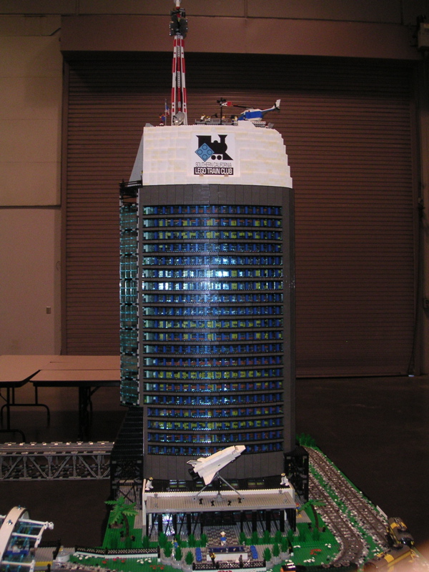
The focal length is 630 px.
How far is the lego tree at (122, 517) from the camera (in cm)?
209.0
